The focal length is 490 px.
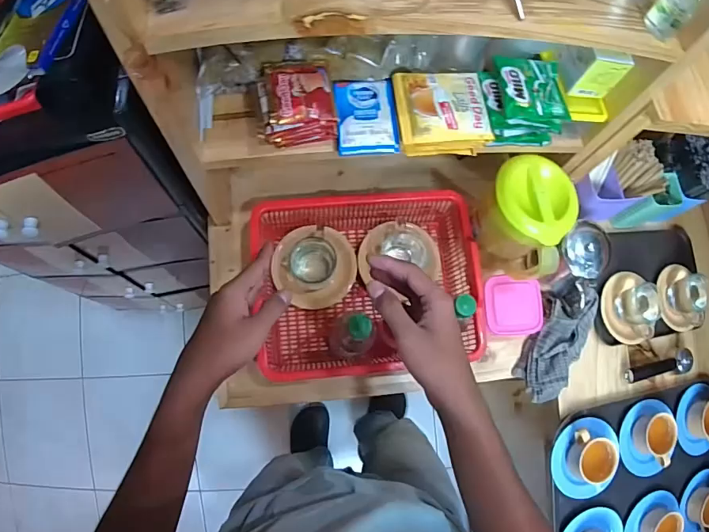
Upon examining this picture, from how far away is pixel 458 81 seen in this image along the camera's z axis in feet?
1.869

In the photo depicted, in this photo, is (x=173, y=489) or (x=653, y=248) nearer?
(x=173, y=489)

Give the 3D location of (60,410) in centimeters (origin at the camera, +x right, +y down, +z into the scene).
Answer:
(-100.6, 48.6, 139.0)

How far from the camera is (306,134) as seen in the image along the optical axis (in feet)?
1.810

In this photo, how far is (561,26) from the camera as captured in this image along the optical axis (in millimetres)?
380

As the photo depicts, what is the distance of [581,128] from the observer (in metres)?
0.618

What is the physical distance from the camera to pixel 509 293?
2.454 ft

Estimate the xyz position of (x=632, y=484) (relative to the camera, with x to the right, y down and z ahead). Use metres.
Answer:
(0.522, 0.403, 0.732)

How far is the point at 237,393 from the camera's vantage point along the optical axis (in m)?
0.756

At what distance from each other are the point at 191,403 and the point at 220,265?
1.325 ft

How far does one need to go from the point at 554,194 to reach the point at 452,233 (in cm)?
22.4

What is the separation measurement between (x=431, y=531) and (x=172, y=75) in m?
0.529

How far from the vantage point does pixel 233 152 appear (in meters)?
0.586

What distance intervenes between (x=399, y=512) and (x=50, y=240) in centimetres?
61.6

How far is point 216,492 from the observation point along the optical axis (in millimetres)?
1423

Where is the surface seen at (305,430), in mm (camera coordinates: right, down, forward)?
(-152, 508, 1445)

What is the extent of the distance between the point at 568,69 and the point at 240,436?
132.7 cm

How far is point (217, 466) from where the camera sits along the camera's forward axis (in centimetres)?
140.9

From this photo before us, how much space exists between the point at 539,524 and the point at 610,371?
0.494 meters
